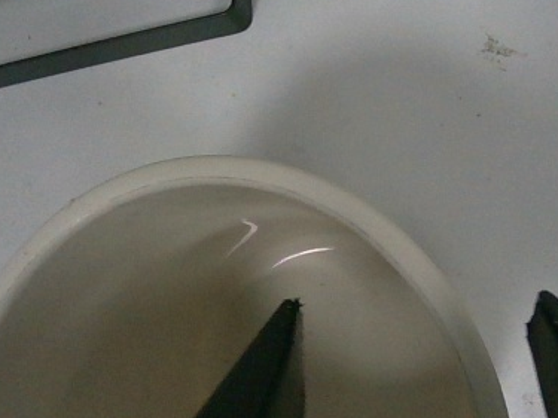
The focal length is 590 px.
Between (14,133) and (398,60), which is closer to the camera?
(398,60)

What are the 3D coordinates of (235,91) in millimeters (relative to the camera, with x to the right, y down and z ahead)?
(-14, -39, 196)

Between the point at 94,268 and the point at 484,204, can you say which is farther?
the point at 484,204

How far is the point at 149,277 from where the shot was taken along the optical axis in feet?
0.443

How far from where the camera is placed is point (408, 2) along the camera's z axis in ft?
0.590

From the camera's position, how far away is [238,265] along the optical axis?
0.166m

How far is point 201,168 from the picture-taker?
0.098m

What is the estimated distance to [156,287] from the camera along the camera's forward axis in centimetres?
14.1

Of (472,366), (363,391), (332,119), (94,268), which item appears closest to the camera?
(472,366)

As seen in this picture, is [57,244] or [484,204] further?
[484,204]

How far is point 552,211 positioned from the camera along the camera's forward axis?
0.523ft

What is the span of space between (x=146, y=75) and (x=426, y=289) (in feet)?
0.481

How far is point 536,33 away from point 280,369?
0.134 metres

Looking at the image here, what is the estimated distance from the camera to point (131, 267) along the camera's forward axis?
0.125 meters

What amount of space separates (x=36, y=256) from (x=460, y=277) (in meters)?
0.112

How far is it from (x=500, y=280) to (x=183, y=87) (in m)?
0.119

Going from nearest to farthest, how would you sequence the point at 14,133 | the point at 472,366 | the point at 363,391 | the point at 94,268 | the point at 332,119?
the point at 472,366, the point at 94,268, the point at 363,391, the point at 332,119, the point at 14,133

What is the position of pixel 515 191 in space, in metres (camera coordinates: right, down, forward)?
(0.068, -0.005, 0.163)

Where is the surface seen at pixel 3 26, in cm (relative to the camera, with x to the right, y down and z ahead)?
(-10.2, -6.8, 22.7)

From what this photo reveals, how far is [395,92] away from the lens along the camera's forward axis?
0.586 ft

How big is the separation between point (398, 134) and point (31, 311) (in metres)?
0.112

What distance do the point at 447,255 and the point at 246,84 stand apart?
85 mm

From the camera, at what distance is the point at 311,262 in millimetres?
171
